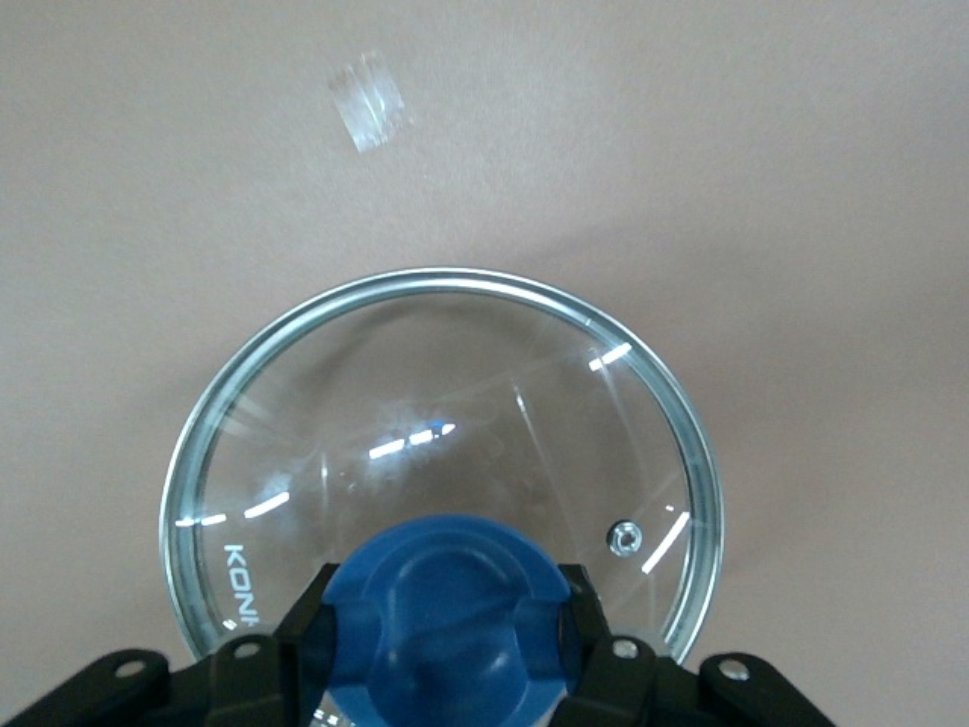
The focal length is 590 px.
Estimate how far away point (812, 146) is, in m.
0.235
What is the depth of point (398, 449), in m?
0.242
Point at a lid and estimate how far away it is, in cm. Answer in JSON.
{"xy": [412, 394], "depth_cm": 23.9}
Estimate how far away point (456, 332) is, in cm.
23.4
